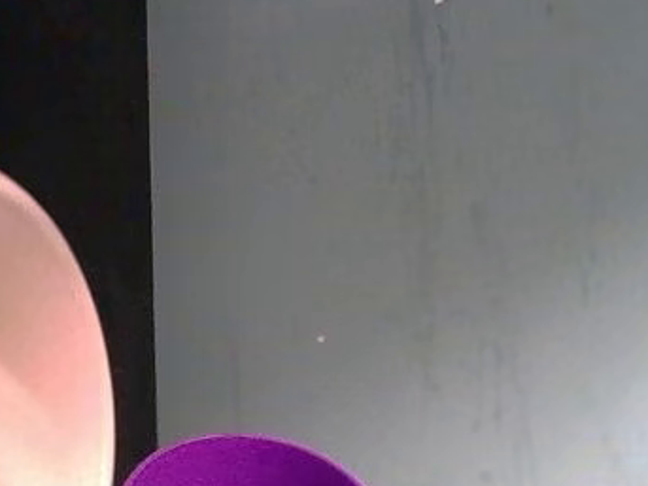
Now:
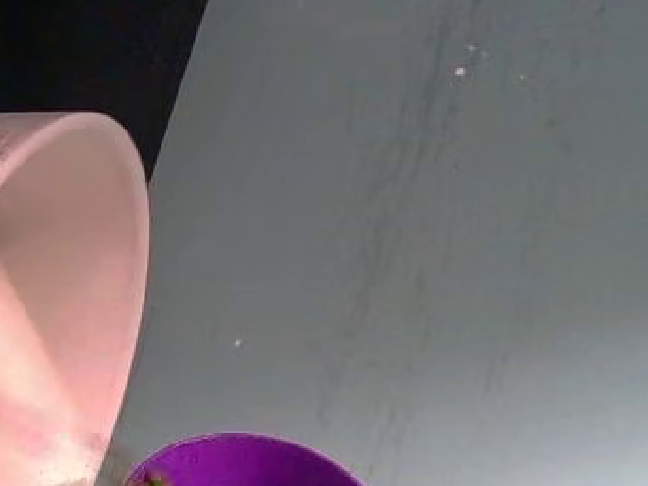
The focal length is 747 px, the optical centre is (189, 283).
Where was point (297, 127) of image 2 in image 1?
[303, 115]
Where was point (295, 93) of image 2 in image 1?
[290, 85]
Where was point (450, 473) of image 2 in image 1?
[580, 392]
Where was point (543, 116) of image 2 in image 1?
[538, 6]
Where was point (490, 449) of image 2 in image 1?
[613, 352]
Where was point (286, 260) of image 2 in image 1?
[337, 242]
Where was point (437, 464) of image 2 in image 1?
[563, 387]
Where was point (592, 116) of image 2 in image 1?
out of view
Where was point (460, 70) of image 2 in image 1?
out of view
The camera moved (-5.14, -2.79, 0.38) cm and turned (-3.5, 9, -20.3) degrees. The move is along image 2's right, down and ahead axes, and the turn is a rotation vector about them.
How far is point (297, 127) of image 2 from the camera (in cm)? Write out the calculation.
Match in image 1: (303, 115)
Lens distortion: small
Corrected for the turn = (303, 115) rotated by (3.5, -9, 20.3) degrees = (247, 100)
Shift in x = 247 - 297 = -50 px
Pixels from centre = 247 - 189 = 58 px
Depth = (focal length * move right - pixels from centre * move ahead) / shift = (747 * (-5.14) - 58 * 0.38) / (-50) = (-3839.58 - 22.04) / (-50) = -3861.62 / (-50) = 77.2 cm
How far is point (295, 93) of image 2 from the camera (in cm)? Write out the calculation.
Match in image 1: (290, 85)
Lens distortion: small
Corrected for the turn = (290, 85) rotated by (3.5, -9, 20.3) degrees = (245, 67)
Shift in x = 245 - 295 = -50 px
Pixels from centre = 245 - 189 = 56 px
Depth = (focal length * move right - pixels from centre * move ahead) / shift = (747 * (-5.14) - 56 * 0.38) / (-50) = (-3839.58 - 21.28) / (-50) = -3860.86 / (-50) = 77.2 cm
